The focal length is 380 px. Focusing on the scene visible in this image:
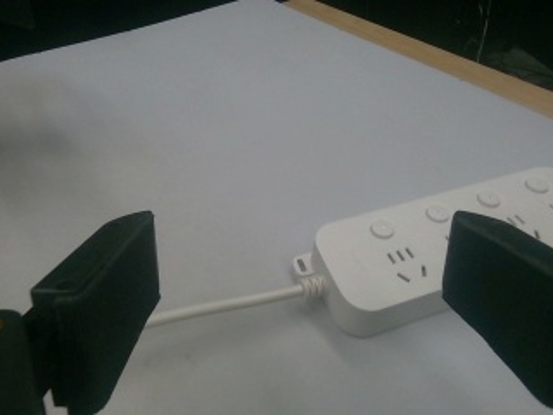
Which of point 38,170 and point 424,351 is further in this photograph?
point 38,170

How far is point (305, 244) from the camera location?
10.79 inches

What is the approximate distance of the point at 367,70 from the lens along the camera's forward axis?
46.1 cm

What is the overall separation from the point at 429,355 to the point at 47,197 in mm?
301

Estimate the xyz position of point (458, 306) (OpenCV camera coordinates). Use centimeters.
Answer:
(4.5, 2.4, 9.4)

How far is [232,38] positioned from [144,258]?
1.660 feet

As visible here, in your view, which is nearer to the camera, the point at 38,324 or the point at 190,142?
the point at 38,324

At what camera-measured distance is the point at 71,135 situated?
35.8 centimetres

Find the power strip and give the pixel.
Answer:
(444, 251)

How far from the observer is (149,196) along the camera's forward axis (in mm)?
304

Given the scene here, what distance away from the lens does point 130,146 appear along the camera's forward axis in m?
0.349

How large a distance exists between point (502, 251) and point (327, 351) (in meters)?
0.159

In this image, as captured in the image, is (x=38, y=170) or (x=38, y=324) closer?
(x=38, y=324)

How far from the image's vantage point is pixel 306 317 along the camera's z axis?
23.4cm

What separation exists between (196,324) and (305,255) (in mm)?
84

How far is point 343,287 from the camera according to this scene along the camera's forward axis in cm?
21.3

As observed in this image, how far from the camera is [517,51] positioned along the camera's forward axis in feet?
5.021

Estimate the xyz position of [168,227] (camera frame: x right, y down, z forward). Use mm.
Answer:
(-82, 15, 281)
